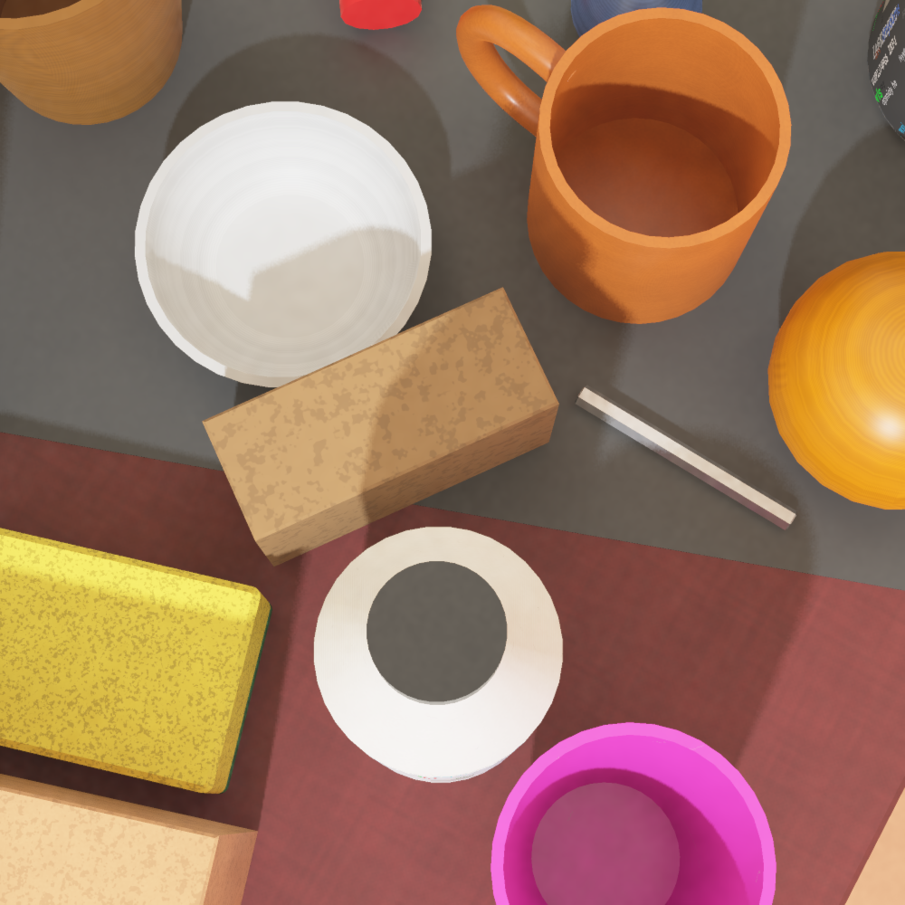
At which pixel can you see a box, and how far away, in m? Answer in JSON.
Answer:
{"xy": [385, 427], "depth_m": 0.527}

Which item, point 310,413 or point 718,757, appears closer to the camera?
point 718,757

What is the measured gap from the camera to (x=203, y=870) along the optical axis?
18.40 inches

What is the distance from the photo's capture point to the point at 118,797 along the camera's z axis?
22.29 inches

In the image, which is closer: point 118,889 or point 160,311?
point 118,889

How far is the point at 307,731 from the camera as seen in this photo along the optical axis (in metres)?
0.570

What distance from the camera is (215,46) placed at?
1.994 ft

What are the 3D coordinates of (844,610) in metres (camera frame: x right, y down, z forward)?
(0.117, 0.047, 0.576)

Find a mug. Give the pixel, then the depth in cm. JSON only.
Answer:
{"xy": [639, 152], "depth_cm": 59.7}

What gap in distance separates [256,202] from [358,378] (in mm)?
93

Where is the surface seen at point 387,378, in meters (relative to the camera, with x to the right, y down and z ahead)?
(-0.018, -0.020, 0.529)

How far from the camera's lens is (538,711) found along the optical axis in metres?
0.455

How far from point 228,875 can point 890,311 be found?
0.761ft

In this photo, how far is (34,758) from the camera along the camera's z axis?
56.8 cm

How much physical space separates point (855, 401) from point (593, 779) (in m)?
0.131

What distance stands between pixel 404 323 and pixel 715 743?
0.502 feet

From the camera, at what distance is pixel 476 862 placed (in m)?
0.563

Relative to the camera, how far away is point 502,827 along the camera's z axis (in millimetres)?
476

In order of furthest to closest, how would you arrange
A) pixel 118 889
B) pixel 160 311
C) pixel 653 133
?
pixel 653 133 → pixel 160 311 → pixel 118 889
